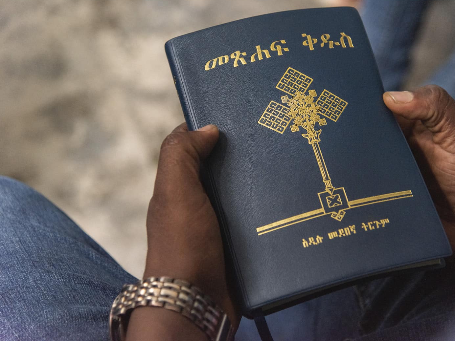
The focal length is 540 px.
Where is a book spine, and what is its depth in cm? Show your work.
Position in the image: (206, 175)
Opposite edges: (169, 43), (246, 311)
Size in pixels = √((246 − 169)² + (311 − 43)²) = 279 px
Actual size ≈ 19.9 cm
Distance = focal length × actual size ÷ size in pixels = 540 × 19.9 ÷ 279 = 38.5 cm
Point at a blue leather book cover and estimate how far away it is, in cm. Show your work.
Position in the image: (304, 154)
Opposite edges: (243, 20), (359, 278)
Size in pixels = √((359 − 243)² + (278 − 20)²) = 283 px
Actual size ≈ 20.1 cm
Distance = focal length × actual size ÷ size in pixels = 540 × 20.1 ÷ 283 = 38.4 cm
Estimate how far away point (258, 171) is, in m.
0.378
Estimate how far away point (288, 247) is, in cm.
36.4
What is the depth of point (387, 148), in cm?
39.4
